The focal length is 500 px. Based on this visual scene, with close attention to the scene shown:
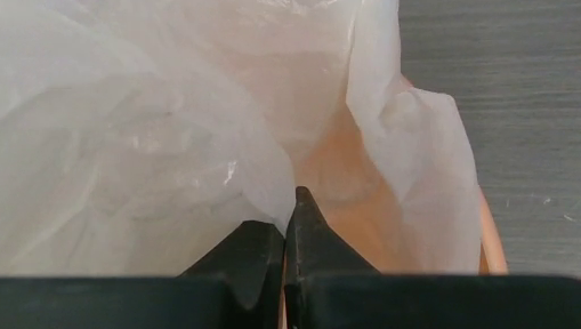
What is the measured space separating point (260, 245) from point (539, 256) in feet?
1.012

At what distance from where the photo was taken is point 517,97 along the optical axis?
358mm

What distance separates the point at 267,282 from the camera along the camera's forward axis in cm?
7.9

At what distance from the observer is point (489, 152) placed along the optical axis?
0.360 metres

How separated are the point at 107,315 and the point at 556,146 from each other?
37.2cm

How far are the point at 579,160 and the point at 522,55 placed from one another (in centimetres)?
8.5

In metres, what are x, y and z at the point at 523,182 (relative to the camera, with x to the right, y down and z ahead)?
(0.166, 0.012, 0.351)

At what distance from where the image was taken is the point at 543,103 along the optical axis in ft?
1.152

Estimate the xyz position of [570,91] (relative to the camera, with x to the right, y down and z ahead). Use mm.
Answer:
(200, -52, 346)

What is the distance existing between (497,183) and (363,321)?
13.95 inches

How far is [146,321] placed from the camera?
33 millimetres

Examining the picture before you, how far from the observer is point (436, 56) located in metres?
0.379

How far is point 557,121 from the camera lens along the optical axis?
34.8 cm

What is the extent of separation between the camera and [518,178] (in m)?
0.352

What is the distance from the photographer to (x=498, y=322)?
0.109 feet

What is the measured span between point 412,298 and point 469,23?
1.252ft

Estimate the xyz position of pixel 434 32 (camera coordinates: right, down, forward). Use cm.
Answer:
(11.3, -10.4, 38.1)
